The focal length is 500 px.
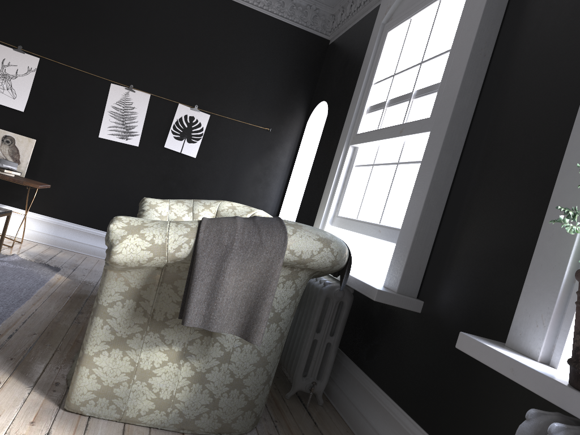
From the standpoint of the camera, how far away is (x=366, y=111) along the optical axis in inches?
169

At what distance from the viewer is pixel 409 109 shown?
3.51 meters

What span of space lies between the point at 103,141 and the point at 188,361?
4.37 m

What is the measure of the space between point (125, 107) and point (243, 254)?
14.9 feet

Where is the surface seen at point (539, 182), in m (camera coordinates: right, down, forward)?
(1.10, -0.20, 2.22)

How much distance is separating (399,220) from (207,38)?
409 centimetres

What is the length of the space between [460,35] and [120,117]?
4329 millimetres

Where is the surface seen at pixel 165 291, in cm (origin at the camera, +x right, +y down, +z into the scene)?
(-57, 29, 231)

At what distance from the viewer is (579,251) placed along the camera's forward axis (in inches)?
70.2

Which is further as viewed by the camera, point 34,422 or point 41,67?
point 41,67

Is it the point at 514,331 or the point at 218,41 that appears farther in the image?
the point at 218,41

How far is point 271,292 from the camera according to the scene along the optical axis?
2222 millimetres

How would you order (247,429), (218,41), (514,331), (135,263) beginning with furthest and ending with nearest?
(218,41) > (247,429) > (135,263) > (514,331)

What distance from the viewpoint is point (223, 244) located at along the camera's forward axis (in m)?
2.14

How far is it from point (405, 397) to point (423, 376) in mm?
184

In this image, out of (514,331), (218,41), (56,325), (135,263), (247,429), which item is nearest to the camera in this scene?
(514,331)

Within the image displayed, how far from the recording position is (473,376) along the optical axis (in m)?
2.27

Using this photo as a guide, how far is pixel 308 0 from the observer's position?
638 cm

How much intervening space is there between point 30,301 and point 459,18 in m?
3.57

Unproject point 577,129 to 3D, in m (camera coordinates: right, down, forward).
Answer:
(1.09, -0.37, 1.91)

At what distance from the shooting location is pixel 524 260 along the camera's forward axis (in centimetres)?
217

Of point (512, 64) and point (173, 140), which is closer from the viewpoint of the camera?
point (512, 64)

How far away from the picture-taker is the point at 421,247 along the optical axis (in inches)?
113
